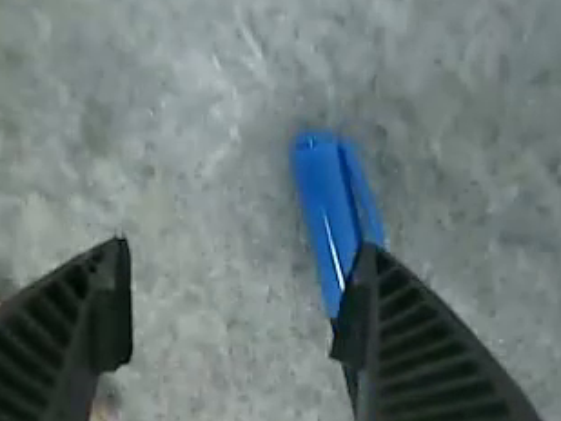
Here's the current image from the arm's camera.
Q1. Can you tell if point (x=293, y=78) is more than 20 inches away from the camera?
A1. No

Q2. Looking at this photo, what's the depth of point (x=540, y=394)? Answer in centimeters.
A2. 20.5 centimeters

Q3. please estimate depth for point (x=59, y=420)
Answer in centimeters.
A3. 9.7 centimeters

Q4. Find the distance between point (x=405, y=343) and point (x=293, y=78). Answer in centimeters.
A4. 9.6 centimeters

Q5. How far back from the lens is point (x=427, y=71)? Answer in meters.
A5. 0.196 meters

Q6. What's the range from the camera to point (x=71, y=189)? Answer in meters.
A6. 0.185 meters

